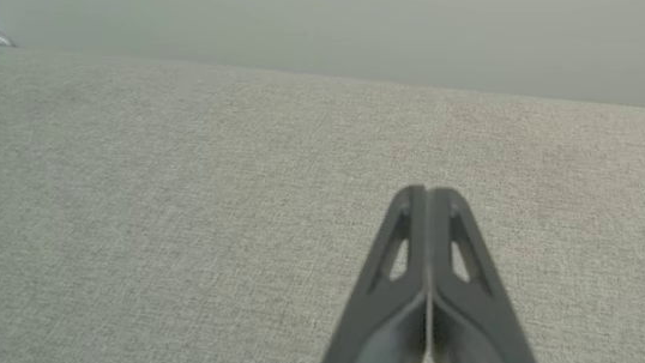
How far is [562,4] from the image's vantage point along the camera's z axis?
1.866ft

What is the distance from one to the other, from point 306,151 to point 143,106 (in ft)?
0.441

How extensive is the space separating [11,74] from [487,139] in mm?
374

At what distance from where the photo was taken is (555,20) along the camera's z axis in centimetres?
58.1

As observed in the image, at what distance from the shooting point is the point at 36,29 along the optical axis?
84.8 centimetres

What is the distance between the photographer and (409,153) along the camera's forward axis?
0.365 metres

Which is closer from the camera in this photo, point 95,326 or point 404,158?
point 95,326

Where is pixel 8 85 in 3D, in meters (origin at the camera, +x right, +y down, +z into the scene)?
(-0.233, -0.073, 0.471)

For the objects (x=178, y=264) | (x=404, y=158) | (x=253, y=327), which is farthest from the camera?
(x=404, y=158)

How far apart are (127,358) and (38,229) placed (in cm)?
10.6

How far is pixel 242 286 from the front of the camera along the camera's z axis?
0.283 m

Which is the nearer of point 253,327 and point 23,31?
point 253,327

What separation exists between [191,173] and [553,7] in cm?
41.9

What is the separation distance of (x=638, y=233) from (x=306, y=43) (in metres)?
0.492

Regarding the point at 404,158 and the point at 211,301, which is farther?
the point at 404,158

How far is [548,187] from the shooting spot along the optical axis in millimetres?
328

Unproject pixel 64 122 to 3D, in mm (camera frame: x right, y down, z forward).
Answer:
(-169, -40, 414)

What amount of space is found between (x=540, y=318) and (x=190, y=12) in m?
0.611

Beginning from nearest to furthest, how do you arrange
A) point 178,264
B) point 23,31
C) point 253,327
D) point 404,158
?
point 253,327 < point 178,264 < point 404,158 < point 23,31

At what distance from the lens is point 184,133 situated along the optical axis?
395 millimetres

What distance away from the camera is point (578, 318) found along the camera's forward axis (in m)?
0.253

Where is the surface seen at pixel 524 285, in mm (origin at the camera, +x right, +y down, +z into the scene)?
(95, 49, 270)

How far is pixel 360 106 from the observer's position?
0.427 meters
